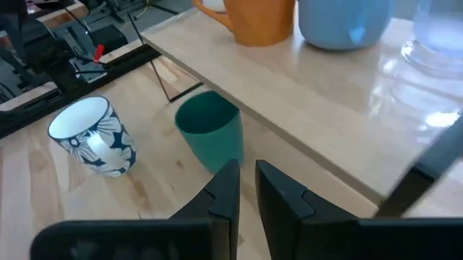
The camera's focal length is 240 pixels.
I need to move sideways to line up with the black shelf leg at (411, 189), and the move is 70 millimetres to the right.
